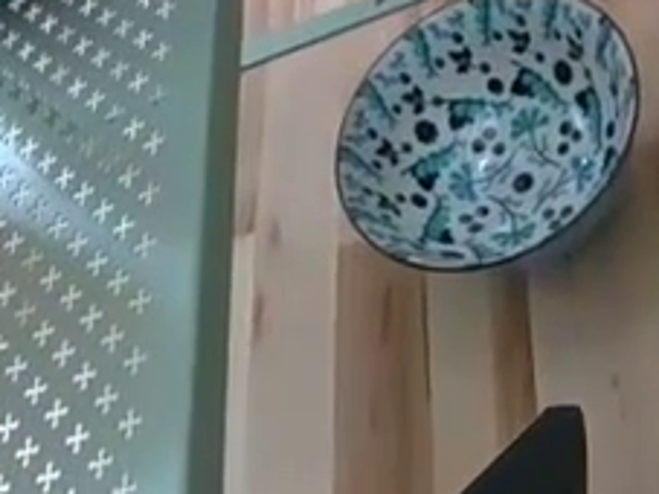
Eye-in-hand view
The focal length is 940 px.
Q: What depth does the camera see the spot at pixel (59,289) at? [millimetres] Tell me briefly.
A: 275 mm.
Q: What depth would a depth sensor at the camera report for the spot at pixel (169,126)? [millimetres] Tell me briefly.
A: Depth: 281 mm.
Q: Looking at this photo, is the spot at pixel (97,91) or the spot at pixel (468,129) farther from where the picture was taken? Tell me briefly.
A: Looks like the spot at pixel (468,129).
